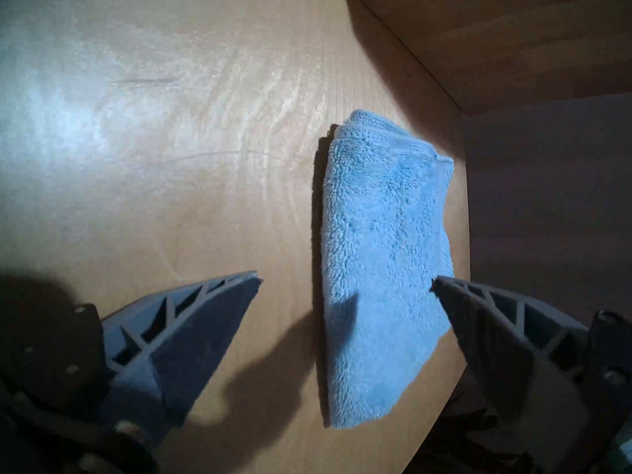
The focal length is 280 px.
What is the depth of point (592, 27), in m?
0.214
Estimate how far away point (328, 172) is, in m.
0.155
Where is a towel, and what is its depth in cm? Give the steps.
Position in the image: (383, 255)
Edges: (386, 414), (387, 119)
Size in pixels = sqrt((387 - 386)^2 + (414 - 119)^2) = 295 px
True size: about 20.6 cm
Distance from the camera = focal length * true size / size in pixels = 280 * 20.6 / 295 = 19.6 cm
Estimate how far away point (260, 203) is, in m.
0.128
